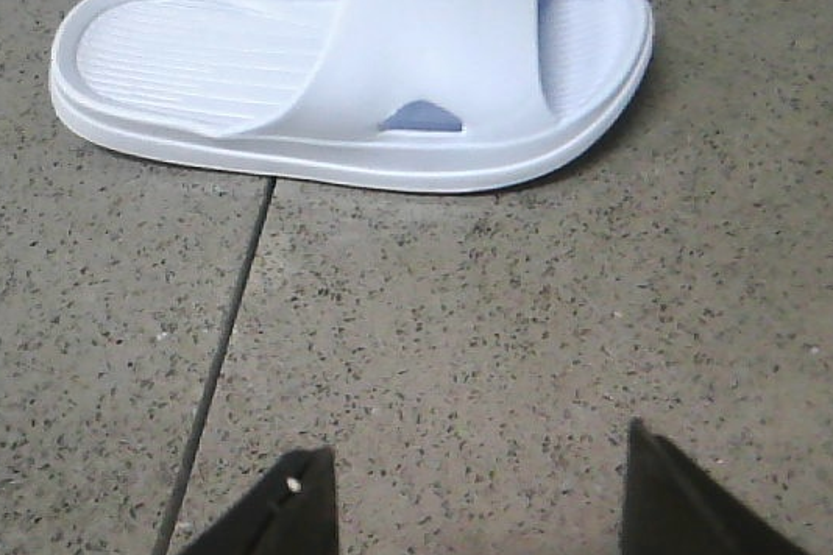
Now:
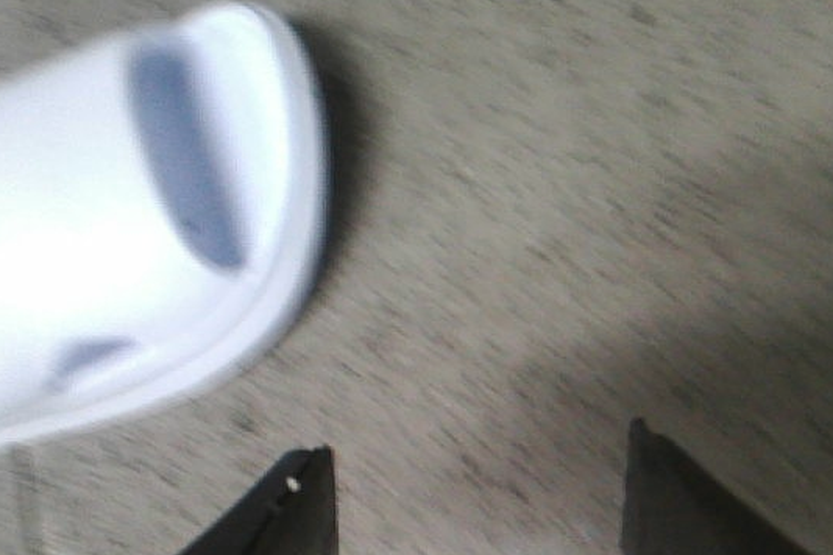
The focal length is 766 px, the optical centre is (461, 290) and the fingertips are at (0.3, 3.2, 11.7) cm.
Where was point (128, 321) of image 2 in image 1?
[470, 107]
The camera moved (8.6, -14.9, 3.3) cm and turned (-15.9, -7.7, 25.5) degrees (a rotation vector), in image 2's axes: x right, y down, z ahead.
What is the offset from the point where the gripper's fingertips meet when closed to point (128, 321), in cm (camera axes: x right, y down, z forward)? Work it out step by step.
Same point in image 1: (470, 107)
Lens distortion: small
Corrected for the turn = (470, 107) rotated by (15.9, 7.7, -25.5) degrees = (438, -142)
Parallax in y = -142 - 321 = -463 px
Pixels from centre = -142 - 290 = -432 px
Depth = (focal length × move down - pixels from centre × move ahead) / parallax = (766 × (-14.9) - (-432) × 3.3) / (-463) = (-11413.4 - (-1425.6)) / (-463) = -9987.8 / (-463) = 21.6 cm
Right of the camera = (x - centre x) × depth / focal length = (128 - 461) × 21.6 / 766 = -9.4 cm
Down from the camera = (y - centre y) × depth / focal length = (321 - 290) × 21.6 / 766 = 0.9 cm
Offset = (right, down, depth) - fingertips = (-9.4, 0.9, 21.6) - (0.3, 3.2, 11.7) = (-9.7, -2.3, 9.9) cm
If I closed now, would that point be between the fingertips? no
